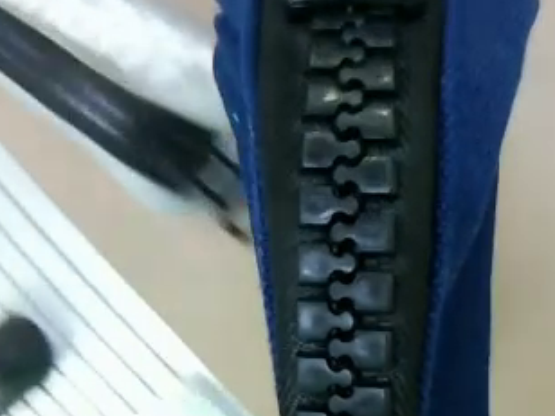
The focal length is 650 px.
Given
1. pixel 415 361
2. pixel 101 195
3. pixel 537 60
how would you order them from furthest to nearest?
1. pixel 101 195
2. pixel 537 60
3. pixel 415 361

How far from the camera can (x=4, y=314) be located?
587 mm

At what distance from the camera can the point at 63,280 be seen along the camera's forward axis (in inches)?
22.32

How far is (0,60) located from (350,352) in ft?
0.870

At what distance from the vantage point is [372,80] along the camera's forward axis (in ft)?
0.284

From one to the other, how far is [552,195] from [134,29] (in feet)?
0.792

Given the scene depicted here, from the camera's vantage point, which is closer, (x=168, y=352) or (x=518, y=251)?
(x=518, y=251)

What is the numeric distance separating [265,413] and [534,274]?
181 millimetres

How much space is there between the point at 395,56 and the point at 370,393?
0.047 m

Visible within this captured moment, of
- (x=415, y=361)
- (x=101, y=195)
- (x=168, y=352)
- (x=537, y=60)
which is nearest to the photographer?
(x=415, y=361)

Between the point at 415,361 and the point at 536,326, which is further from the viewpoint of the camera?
the point at 536,326

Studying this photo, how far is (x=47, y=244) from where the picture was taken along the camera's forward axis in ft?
1.852

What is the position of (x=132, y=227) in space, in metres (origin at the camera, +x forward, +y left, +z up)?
(0.388, 0.087, -0.011)

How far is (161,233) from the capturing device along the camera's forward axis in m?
0.385

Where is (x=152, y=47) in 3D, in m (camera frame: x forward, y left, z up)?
(0.336, 0.066, 0.085)

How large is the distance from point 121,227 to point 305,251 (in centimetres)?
31.6

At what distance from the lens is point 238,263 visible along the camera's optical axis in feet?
1.242

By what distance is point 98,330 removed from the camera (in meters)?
0.567

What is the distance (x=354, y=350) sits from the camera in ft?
0.282

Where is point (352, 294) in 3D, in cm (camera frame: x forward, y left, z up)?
(8.6, -1.0, -1.1)

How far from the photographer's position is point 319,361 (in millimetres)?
87

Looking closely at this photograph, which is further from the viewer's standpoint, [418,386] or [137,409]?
[137,409]
